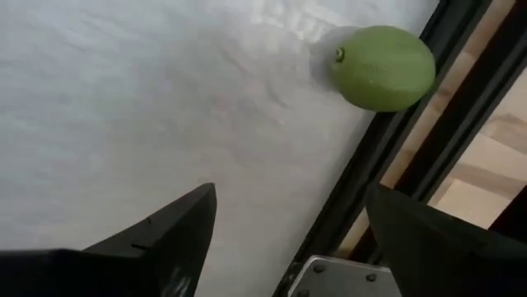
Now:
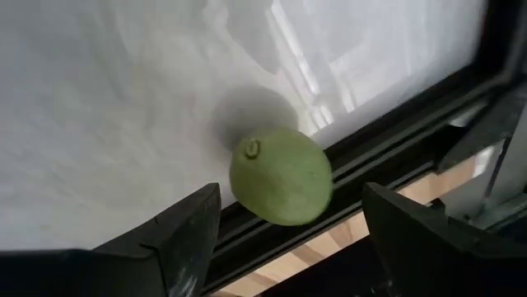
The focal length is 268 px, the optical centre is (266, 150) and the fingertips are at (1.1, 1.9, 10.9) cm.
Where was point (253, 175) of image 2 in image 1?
[348, 70]
